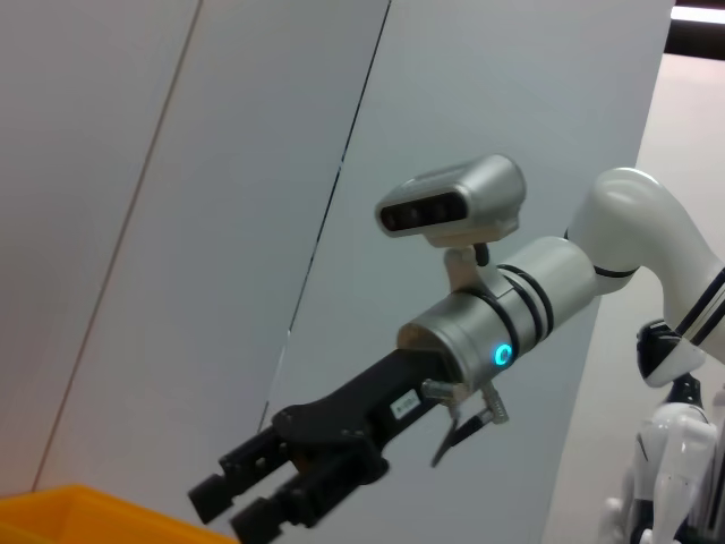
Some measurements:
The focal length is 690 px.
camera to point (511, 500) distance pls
0.916 m
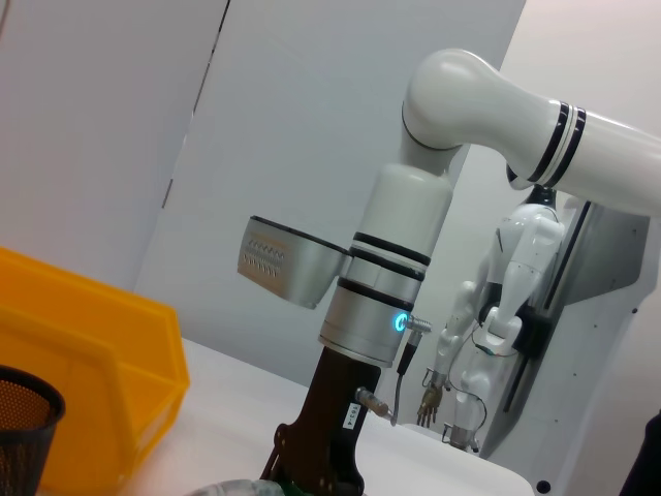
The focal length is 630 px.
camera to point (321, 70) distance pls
0.899 m
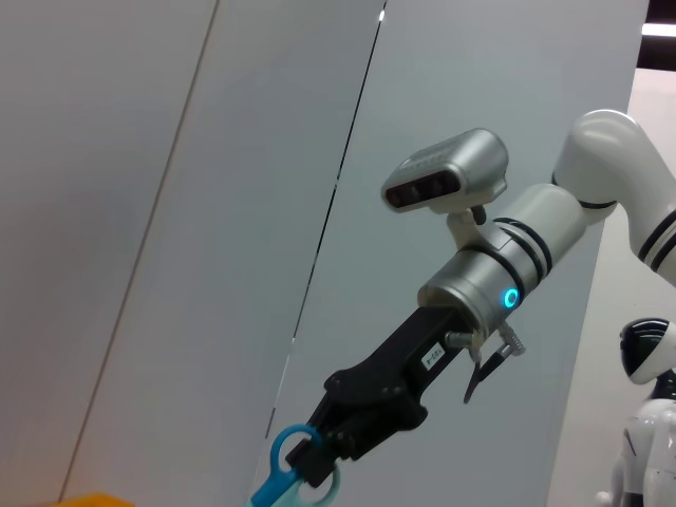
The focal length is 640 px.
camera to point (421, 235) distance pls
0.958 m
